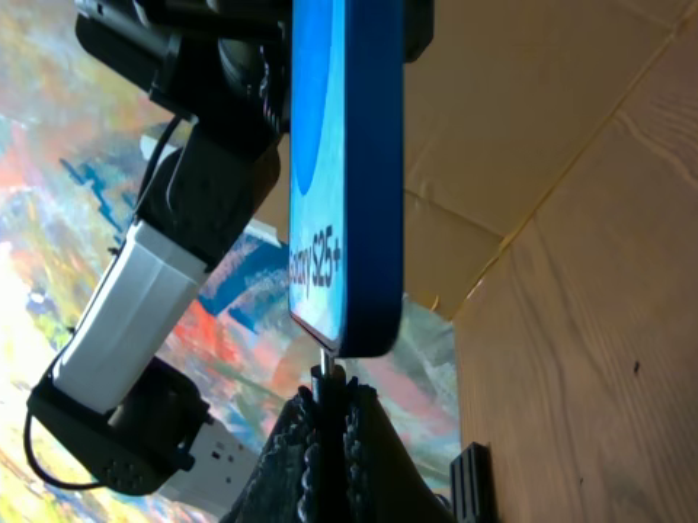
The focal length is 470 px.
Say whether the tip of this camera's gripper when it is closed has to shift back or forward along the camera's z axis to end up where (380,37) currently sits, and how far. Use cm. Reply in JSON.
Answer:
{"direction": "back", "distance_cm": 3.6}

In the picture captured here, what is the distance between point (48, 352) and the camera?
1288mm

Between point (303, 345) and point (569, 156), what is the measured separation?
2.217 feet

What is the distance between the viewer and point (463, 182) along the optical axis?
84.1 centimetres

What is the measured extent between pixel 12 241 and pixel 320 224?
4.394 ft

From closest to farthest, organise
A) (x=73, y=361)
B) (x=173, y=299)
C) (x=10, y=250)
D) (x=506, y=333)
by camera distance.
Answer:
1. (x=173, y=299)
2. (x=73, y=361)
3. (x=506, y=333)
4. (x=10, y=250)

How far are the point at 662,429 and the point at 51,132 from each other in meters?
1.139

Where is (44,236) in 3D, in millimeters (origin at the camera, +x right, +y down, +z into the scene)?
(-742, -62, 1098)

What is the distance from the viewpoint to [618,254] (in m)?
0.569

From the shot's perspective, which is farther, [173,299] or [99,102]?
[99,102]

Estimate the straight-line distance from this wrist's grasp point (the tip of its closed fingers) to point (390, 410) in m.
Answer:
1.117

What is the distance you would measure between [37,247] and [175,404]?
97.6cm

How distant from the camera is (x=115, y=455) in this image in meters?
0.345

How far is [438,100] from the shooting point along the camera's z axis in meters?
0.770

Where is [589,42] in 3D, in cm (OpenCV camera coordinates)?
(34.4, -31.4, 69.1)

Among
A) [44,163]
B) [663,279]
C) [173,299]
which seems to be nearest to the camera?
[173,299]

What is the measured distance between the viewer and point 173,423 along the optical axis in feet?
1.252

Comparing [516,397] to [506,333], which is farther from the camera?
[506,333]

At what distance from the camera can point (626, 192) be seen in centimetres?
61.3

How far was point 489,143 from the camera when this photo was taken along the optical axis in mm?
794

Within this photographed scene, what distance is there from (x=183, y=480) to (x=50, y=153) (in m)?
0.907

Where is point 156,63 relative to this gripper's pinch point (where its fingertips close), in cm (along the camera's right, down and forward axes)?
(-9.4, -13.8, 14.4)

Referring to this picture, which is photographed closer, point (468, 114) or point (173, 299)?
point (173, 299)

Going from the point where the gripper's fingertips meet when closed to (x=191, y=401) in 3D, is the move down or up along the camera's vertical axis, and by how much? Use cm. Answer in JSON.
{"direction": "down", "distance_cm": 8.7}

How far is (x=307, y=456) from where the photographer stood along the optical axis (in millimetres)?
71

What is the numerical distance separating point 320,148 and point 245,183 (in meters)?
0.188

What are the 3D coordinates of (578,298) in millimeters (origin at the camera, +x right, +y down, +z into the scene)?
(285, 46, 606)
